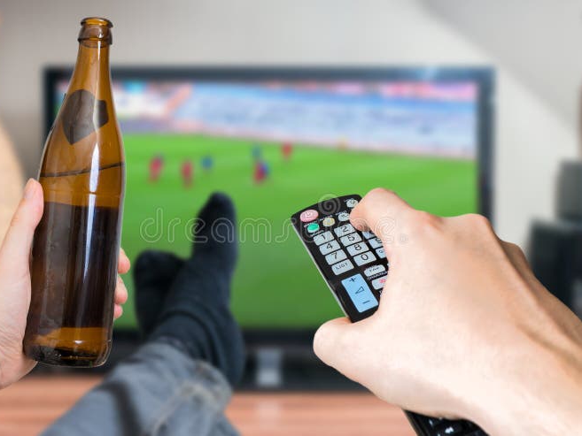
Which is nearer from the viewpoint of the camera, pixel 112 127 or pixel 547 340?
pixel 547 340

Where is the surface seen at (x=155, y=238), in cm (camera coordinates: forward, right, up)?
(125, -23, -4)

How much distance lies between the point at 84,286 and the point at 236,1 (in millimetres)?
1366

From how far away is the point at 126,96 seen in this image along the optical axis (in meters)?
1.54

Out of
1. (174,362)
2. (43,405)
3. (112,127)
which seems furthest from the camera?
(43,405)

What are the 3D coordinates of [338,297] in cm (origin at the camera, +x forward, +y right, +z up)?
(44, 3, -5)

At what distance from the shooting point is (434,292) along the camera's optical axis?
1.16ft

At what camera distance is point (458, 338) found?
1.12ft

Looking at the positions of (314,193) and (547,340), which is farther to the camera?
(314,193)

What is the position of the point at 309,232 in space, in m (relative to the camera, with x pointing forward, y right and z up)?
(0.49, 0.01, -0.01)

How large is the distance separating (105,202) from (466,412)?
0.84ft

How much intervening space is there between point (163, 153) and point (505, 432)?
1.27 metres

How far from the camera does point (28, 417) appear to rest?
1.35 m

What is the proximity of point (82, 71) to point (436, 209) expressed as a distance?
1.16 metres

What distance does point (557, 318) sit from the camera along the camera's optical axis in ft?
1.19

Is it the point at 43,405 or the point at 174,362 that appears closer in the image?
the point at 174,362

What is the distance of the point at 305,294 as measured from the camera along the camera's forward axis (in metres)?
1.55

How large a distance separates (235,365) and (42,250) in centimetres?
77

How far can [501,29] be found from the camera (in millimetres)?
1714

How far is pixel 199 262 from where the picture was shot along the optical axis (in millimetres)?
1216

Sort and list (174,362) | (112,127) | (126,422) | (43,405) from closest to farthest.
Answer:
(112,127) → (126,422) → (174,362) → (43,405)

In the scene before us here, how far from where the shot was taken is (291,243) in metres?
1.42

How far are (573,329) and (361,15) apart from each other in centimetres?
143
